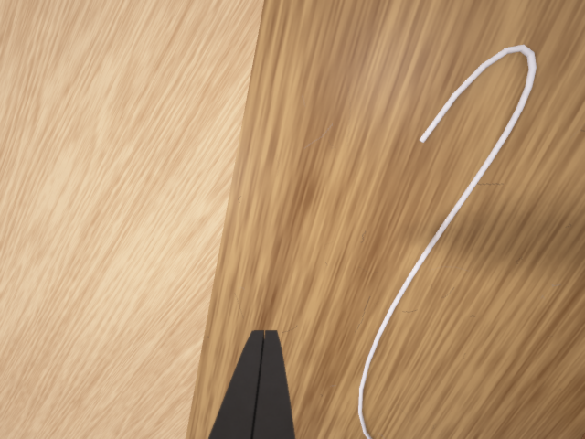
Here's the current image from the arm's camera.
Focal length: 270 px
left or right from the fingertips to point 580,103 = right
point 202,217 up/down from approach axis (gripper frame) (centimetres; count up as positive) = 0.7
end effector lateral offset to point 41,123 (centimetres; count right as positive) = -16.0
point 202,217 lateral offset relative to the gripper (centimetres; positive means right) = -5.3
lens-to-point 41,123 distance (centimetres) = 18.5
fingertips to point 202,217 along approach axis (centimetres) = 10.2
